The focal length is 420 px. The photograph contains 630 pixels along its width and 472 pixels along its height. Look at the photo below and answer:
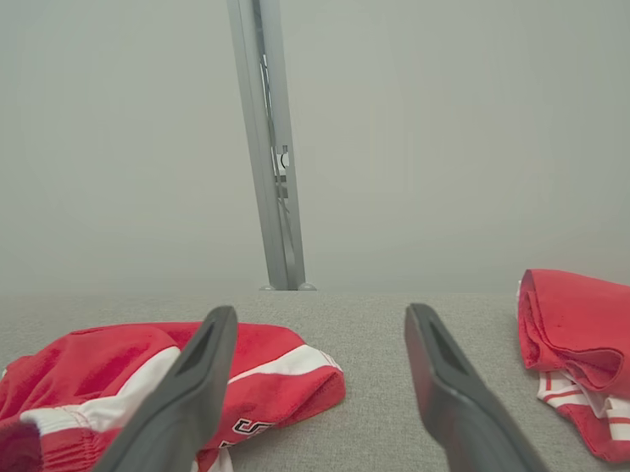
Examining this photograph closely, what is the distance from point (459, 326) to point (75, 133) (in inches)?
29.34

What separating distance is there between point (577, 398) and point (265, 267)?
0.601 metres

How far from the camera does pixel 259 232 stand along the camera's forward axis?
776mm

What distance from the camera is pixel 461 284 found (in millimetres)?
732

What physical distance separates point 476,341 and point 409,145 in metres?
0.406

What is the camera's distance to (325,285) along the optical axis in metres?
0.793

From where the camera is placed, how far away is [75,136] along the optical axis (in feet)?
2.551

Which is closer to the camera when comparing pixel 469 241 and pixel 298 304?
pixel 298 304

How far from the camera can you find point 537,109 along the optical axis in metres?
0.625

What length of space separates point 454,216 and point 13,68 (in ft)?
2.653

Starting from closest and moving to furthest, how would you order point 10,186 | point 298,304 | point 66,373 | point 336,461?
point 66,373, point 336,461, point 298,304, point 10,186

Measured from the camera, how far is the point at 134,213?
0.807 meters

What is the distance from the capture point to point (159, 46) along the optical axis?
0.704 meters

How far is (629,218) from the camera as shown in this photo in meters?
0.637

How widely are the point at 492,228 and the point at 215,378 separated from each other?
684mm

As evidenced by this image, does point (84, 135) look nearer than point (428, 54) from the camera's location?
No

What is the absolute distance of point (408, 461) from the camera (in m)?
0.233

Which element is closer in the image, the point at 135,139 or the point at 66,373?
the point at 66,373

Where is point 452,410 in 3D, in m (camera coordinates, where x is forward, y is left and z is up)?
(0.073, -0.025, -0.032)

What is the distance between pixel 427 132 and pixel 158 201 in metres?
0.492

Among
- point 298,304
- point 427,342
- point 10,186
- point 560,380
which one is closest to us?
point 427,342

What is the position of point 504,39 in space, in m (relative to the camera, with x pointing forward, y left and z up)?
(0.610, -0.264, 0.274)

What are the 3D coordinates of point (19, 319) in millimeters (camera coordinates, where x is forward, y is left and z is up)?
(471, 343, -96)
